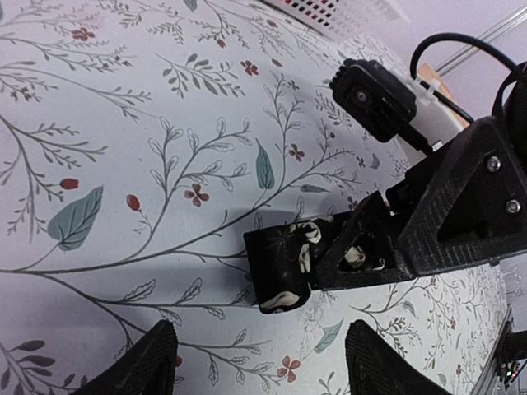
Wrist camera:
Operator: Teleop check: in the wrist view, should I jog up or down to line up with the basket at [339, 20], and how far? Give it in cm. Round it.
Robot: Moving 16 cm up aligns it.
Operator: Which way is the basket, left or right of the gripper jaws?
Robot: From what I can see, right.
Operator: How far in front of the tool tip does the basket sit along the gripper's pointing direction, ignoring sideways offset? Give it in cm. Round it.
Robot: Roughly 30 cm ahead of the tips.
